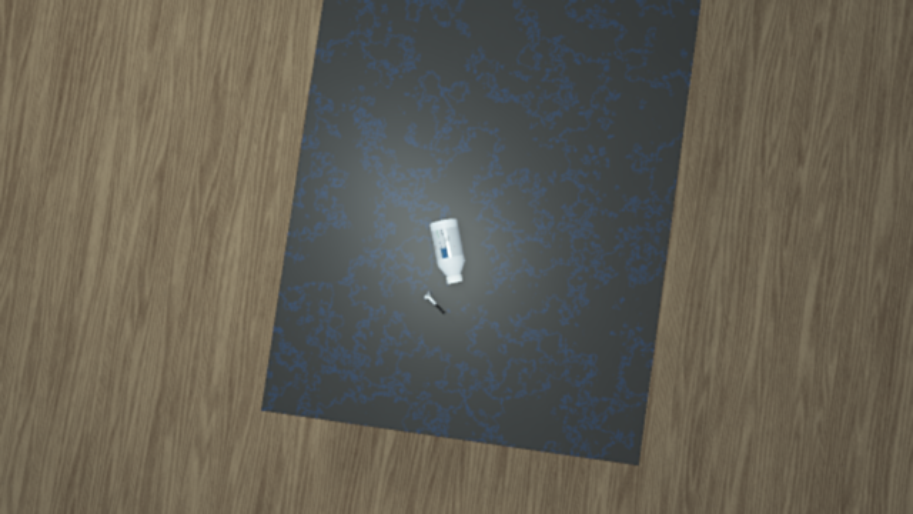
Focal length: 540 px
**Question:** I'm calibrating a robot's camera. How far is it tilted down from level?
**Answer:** approx. 89 degrees

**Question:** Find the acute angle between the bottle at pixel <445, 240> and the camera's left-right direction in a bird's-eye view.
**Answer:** approx. 79 degrees

